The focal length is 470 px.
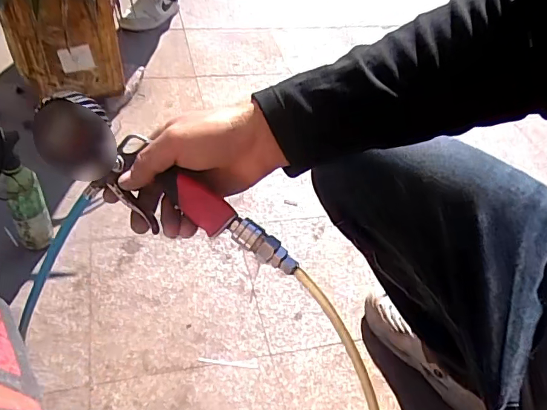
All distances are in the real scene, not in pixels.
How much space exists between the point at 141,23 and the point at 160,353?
1083mm

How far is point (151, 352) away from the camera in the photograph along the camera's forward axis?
2.573 feet

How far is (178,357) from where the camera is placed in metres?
0.788

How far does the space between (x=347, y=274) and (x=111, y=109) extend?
0.706 m

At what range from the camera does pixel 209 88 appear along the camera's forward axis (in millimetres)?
1323

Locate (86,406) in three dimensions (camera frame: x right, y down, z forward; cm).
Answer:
(-28.9, 31.1, 71.4)

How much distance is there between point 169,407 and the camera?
0.729m

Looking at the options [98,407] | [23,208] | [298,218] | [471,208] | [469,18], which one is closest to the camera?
[469,18]

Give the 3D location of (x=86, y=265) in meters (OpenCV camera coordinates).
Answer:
(-0.357, 0.115, 0.879)

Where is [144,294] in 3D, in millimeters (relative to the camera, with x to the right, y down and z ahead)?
(-239, 166, 857)

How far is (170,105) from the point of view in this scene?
1233 millimetres

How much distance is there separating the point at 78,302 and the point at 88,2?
0.611m

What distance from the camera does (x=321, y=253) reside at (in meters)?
0.997

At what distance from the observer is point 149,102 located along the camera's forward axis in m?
1.226

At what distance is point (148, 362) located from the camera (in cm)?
77.3

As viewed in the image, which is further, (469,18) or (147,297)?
(147,297)

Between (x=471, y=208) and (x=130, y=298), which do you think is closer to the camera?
(x=471, y=208)

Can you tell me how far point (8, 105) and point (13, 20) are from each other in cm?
26.8

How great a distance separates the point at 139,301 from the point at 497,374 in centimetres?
59.7

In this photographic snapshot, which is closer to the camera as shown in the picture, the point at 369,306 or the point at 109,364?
the point at 109,364

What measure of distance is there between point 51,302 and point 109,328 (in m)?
0.119

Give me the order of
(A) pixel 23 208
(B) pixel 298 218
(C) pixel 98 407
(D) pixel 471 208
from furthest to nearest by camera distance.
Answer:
1. (B) pixel 298 218
2. (A) pixel 23 208
3. (C) pixel 98 407
4. (D) pixel 471 208

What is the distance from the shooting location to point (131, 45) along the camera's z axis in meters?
1.503
